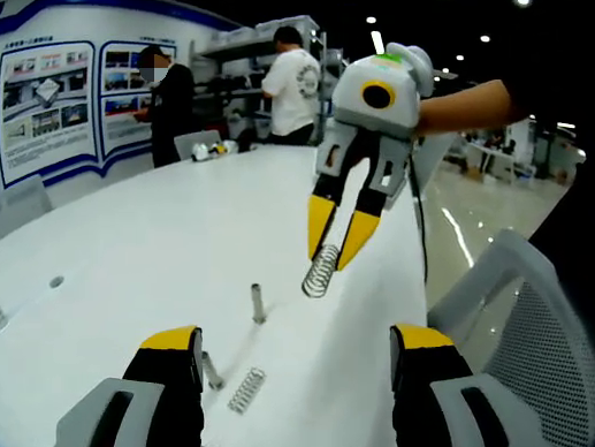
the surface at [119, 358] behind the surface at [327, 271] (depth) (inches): 1.2
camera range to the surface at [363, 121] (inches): 7.7
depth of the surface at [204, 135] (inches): 55.3
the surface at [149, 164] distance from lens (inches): 85.2
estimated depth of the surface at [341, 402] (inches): 7.6
